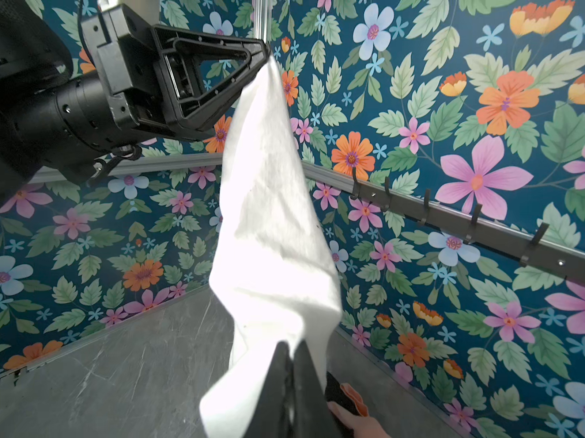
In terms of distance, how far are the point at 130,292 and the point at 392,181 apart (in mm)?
755

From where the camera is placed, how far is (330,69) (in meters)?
0.567

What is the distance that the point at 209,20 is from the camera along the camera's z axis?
60.0cm

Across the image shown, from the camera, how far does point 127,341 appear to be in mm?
611

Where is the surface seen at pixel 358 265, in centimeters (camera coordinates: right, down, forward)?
(17.5, 11.4, 65.1)

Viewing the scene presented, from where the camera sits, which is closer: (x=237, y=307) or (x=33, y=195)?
(x=237, y=307)

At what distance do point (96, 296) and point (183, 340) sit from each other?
0.260 metres

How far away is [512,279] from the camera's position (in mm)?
428

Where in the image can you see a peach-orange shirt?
[351, 417]

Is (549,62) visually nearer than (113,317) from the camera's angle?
Yes

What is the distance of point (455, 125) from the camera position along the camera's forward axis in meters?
0.425

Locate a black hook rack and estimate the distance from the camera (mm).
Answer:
[473, 223], 412 mm

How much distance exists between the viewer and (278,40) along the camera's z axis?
2.164 feet

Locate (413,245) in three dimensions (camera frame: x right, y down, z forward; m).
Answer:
(0.261, 0.053, 0.537)

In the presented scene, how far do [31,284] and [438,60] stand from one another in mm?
928

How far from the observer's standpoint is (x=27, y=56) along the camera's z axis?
0.163 m

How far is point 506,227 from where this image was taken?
0.401 meters

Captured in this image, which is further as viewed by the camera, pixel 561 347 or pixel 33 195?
pixel 33 195

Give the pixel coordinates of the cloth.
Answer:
[265,227]

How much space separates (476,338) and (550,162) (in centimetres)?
32.4
